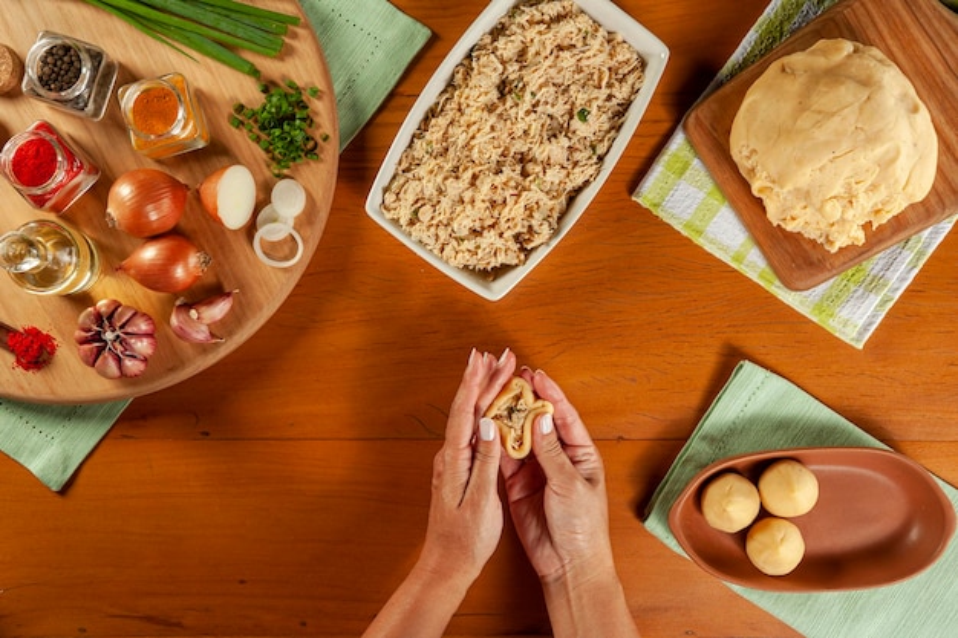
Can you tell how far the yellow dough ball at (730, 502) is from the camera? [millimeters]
The yellow dough ball at (730, 502) sits about 834 millimeters away.

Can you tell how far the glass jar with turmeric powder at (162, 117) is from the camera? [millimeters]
The glass jar with turmeric powder at (162, 117) sits about 766 millimeters away.

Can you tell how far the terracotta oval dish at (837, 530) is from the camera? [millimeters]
The terracotta oval dish at (837, 530) sits about 870 millimeters away.

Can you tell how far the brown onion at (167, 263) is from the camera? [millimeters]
The brown onion at (167, 263) sits about 777 millimeters away.

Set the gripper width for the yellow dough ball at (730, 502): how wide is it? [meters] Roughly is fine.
Looks like 0.05 meters.

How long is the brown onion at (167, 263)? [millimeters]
It measures roughly 76 millimeters.

